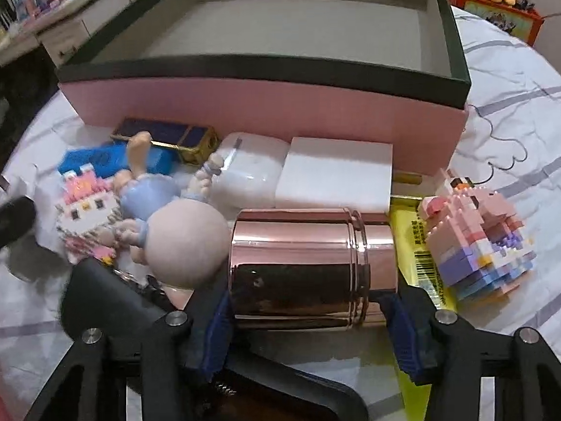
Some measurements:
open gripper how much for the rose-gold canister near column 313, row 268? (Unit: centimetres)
Around 5.1 centimetres, I'd say.

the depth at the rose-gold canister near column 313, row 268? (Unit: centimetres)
8.7 centimetres or so.

